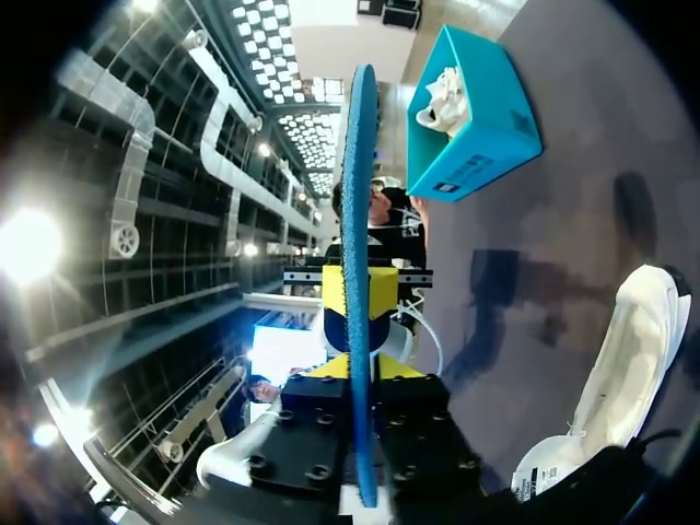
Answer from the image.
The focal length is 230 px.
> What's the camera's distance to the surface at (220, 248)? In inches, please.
219.4 inches or so.
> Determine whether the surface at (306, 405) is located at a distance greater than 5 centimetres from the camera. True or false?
true
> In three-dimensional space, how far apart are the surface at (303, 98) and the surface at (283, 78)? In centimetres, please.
Best guess: 109.1 centimetres.
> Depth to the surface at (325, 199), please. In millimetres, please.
Somewhere near 7322 millimetres.
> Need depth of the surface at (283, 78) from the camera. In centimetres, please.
Estimated at 451.8 centimetres.
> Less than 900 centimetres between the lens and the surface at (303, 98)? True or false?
true
